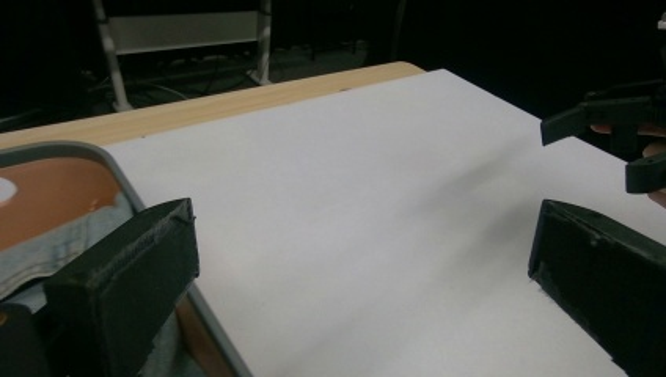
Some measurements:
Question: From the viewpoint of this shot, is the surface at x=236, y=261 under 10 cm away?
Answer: No

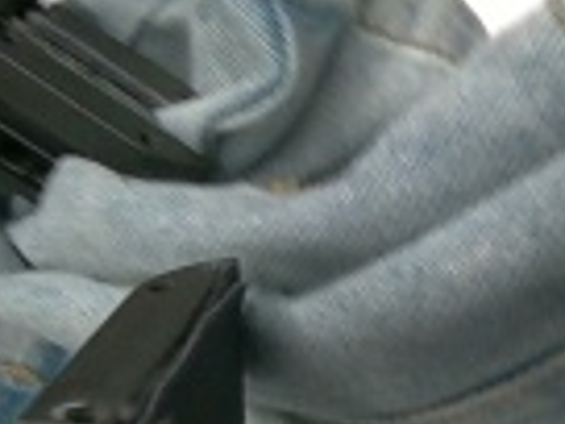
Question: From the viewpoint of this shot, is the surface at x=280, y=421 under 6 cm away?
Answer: No

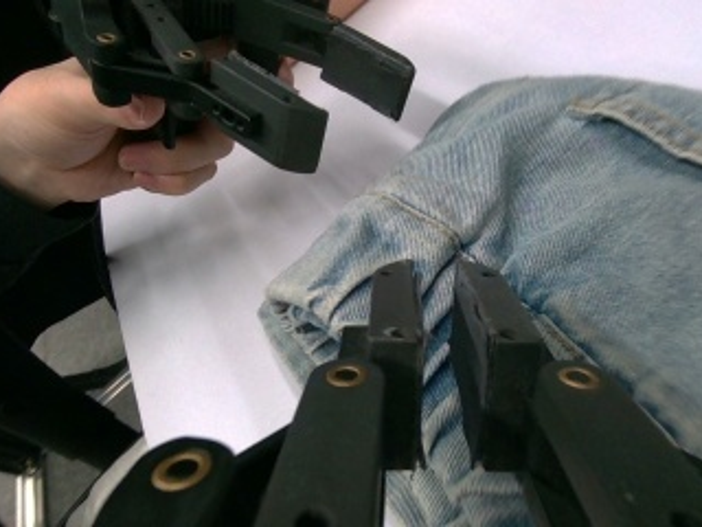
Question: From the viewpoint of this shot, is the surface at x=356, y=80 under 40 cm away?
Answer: Yes

